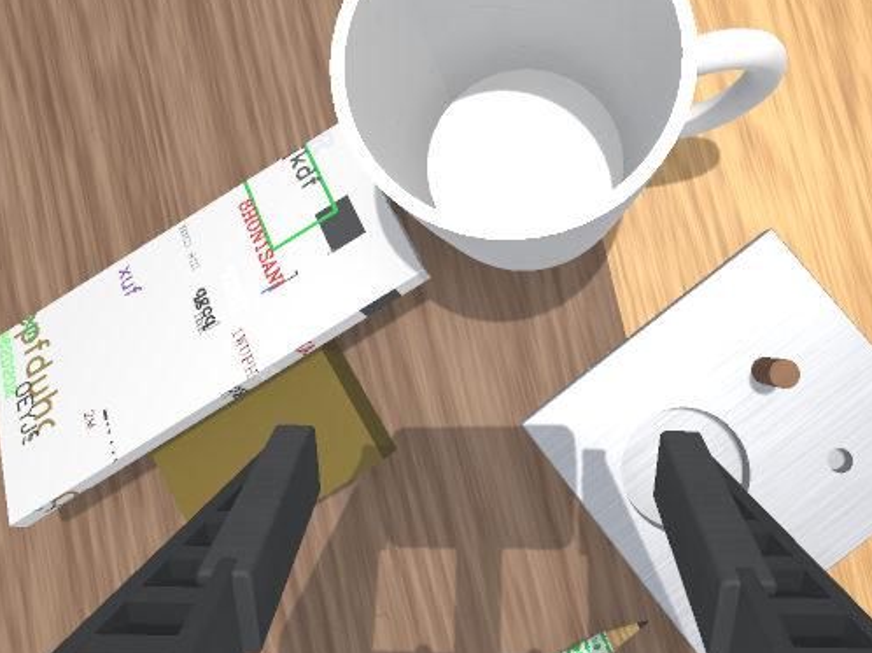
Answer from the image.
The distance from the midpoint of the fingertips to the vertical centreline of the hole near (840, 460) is 0.11 m.
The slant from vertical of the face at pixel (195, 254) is 69°.
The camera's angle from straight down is 9°.
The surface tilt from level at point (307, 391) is 0°.
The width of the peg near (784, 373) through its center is 0.01 m.
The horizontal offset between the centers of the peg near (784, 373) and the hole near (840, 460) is 0.04 m.
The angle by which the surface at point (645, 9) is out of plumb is 1°.
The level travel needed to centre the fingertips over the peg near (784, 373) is 0.09 m.
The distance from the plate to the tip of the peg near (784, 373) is 0.02 m.
